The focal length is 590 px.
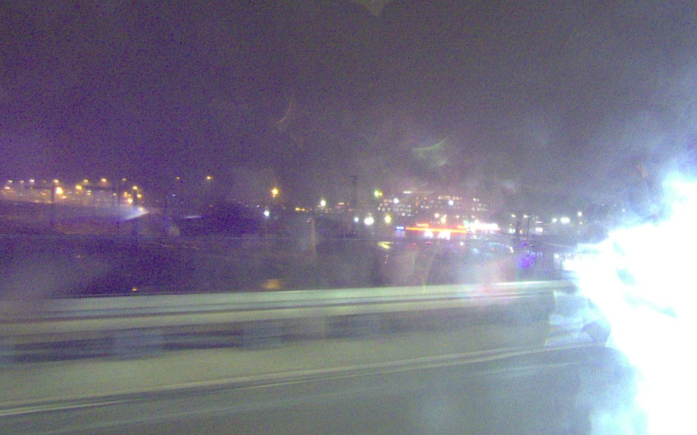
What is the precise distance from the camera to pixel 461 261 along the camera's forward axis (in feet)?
37.9

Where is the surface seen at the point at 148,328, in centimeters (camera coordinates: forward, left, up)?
(681, 231, -123)

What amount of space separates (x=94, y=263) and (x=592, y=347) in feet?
22.4

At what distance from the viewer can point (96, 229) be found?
840cm

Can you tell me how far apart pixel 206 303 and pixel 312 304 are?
3.84ft

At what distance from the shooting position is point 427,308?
868cm

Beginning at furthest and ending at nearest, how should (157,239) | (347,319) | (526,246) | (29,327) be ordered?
(526,246) → (157,239) → (347,319) → (29,327)

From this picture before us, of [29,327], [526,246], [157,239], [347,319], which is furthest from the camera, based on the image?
[526,246]

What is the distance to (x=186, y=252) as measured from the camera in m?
8.88

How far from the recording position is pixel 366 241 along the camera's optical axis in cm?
1040

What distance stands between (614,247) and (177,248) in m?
10.4

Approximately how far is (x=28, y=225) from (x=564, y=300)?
7.77 metres

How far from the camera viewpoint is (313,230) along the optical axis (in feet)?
32.5

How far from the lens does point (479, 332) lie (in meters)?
7.65

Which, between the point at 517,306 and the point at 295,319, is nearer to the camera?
the point at 295,319

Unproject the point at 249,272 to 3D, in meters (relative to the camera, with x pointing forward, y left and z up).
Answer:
(9.39, 1.56, -0.84)

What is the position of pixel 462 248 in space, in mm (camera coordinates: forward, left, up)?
(11518, -2263, -583)

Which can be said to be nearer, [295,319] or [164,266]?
[295,319]

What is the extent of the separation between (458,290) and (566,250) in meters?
6.50

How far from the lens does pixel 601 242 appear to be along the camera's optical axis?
13728mm

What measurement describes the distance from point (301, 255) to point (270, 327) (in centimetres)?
253

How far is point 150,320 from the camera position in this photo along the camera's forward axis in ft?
19.0

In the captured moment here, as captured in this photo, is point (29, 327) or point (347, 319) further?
point (347, 319)
